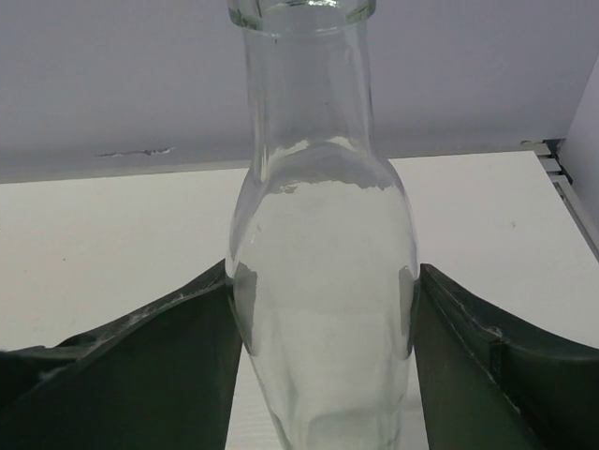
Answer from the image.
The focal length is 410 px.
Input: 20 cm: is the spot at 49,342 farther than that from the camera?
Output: yes
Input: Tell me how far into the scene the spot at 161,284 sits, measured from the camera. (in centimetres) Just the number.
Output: 36
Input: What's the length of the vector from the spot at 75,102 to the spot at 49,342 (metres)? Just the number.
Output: 0.27
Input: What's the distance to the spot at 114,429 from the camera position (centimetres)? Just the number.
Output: 6
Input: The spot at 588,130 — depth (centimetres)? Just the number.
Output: 40
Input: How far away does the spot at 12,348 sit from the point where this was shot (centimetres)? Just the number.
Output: 33
